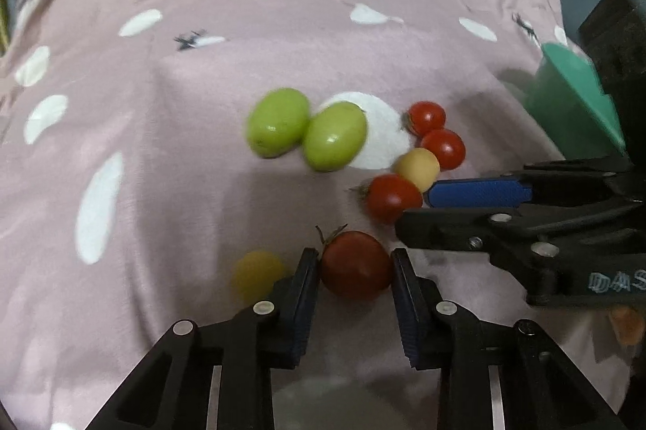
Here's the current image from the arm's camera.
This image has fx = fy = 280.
If someone dragged the small yellow fruit seen at column 257, row 273 to the pink dotted cloth seen at column 358, row 27, would that drag bring the object closer to the camera or farther from it? farther
Do you think the dark red tomato seen at column 355, row 268 is narrow enough for the gripper fingers if they open to 0.01 m? Nope.
Which side of the image would the dark red tomato seen at column 355, row 268 move toward on its way to the small yellow fruit seen at column 257, row 273, the left or the right? left
In camera terms, the target is the dark red tomato seen at column 355, row 268: what left/right, up/down and forward/back move should the pink dotted cloth seen at column 358, row 27 make to get there? Give it in meters. Positive means right and up and forward. [-0.002, -0.179, -0.122]
The pink dotted cloth seen at column 358, row 27 remains still. In the picture, must the small yellow fruit seen at column 257, row 273 travel down or up to get to it? up
Judging by depth from the camera, is the green bowl seen at column 573, row 94 farther or closer than the pink dotted cloth seen at column 358, row 27? closer
Looking at this image, is the dark red tomato seen at column 355, row 268 placed to the right or the left of the green bowl seen at column 573, row 94? left
In the image, to move the green bowl seen at column 573, row 94 to the pink dotted cloth seen at column 358, row 27, is the direction down or up? up
